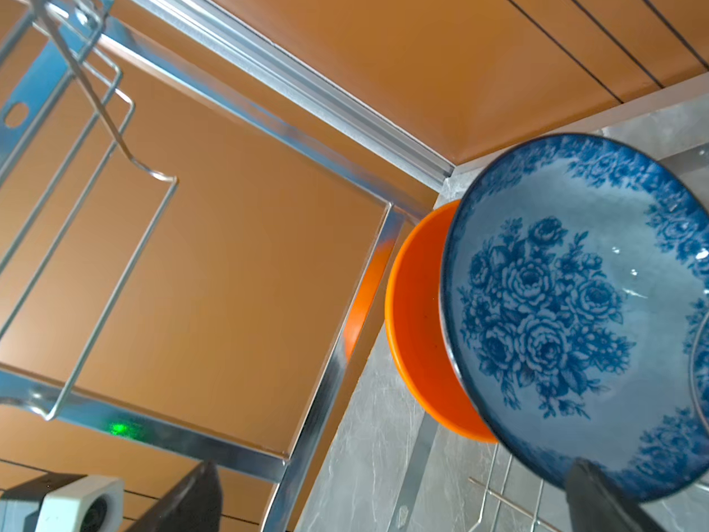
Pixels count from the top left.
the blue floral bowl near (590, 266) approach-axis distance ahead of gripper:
9.5cm
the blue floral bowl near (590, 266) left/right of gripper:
right
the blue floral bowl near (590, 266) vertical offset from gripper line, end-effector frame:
0.7cm up
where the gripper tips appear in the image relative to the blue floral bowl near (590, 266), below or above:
below
